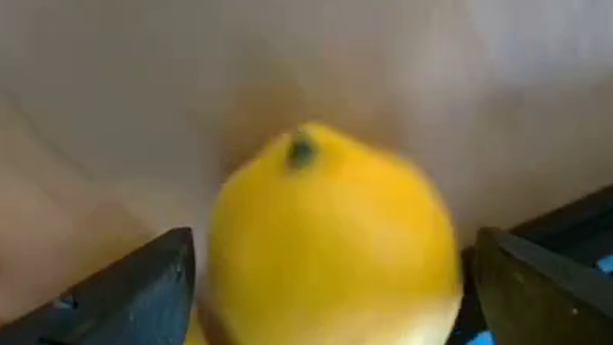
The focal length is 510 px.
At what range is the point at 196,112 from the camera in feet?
0.375

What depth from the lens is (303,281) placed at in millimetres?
93

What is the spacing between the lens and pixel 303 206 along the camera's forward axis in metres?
0.094

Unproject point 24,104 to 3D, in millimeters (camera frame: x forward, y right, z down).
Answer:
(109, -62, -15)

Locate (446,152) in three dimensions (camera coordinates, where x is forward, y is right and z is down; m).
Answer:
(0.127, 0.035, -0.005)

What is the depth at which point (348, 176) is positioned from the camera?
9.7cm

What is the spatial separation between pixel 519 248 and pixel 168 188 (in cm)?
8.1

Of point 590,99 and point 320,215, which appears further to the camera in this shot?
point 590,99

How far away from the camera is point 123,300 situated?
0.072 m

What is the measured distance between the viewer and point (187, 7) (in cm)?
9.9

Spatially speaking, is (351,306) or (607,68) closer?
(351,306)

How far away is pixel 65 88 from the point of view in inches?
4.24

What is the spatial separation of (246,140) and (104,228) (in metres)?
0.047

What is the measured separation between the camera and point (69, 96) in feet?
0.358

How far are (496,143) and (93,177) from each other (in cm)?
9.9

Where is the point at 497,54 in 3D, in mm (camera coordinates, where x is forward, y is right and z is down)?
(112, 42, -26)

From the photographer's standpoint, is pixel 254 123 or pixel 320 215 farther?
pixel 254 123

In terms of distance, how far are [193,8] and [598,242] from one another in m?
0.114

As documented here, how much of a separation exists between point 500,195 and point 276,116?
0.214ft

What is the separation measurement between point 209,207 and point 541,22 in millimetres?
89

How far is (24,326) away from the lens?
6.5 centimetres
